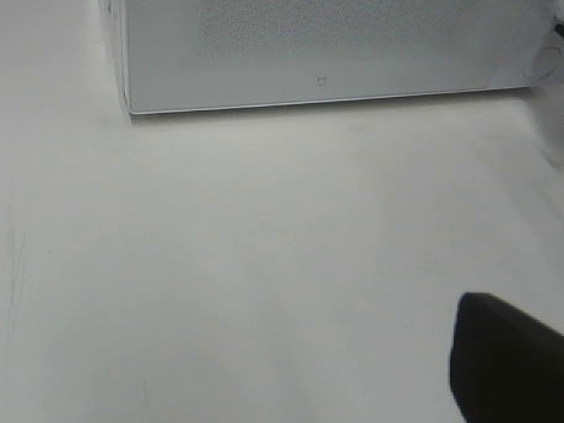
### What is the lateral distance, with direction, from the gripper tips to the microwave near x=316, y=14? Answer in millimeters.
right by 88 millimeters

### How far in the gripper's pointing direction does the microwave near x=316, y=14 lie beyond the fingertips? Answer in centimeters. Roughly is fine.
about 41 centimeters

